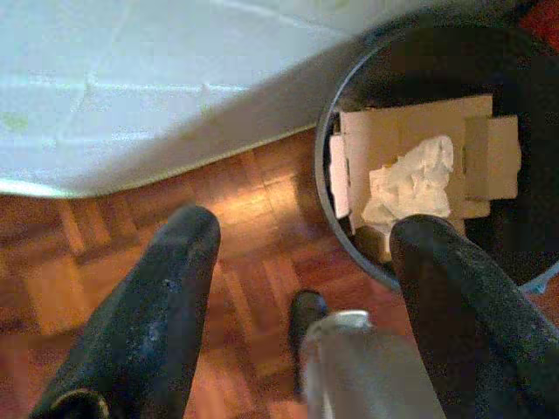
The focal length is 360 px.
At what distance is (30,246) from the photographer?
0.639 metres

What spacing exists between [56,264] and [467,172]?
2.276 ft

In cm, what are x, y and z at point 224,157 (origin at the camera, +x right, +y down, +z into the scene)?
(-9.8, -10.3, 62.0)

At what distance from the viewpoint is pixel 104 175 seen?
0.480 metres

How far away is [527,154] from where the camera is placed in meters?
0.422

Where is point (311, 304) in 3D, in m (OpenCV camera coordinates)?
(0.053, 0.151, 0.605)

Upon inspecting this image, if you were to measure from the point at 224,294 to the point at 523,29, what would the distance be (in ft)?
1.852

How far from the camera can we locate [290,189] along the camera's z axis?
0.625 metres

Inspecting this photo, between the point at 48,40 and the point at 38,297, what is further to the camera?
the point at 38,297

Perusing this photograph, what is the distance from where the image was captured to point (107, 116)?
1.037ft

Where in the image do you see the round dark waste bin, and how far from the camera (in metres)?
(438, 148), 0.464 metres

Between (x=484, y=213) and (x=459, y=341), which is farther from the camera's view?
(x=484, y=213)

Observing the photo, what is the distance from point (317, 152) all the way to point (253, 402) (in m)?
0.495

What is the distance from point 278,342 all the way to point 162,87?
1.600 feet

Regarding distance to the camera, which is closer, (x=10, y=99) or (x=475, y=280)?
(x=475, y=280)

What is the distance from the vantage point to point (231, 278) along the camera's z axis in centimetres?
63.7

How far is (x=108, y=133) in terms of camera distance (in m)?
0.355

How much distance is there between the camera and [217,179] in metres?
0.629
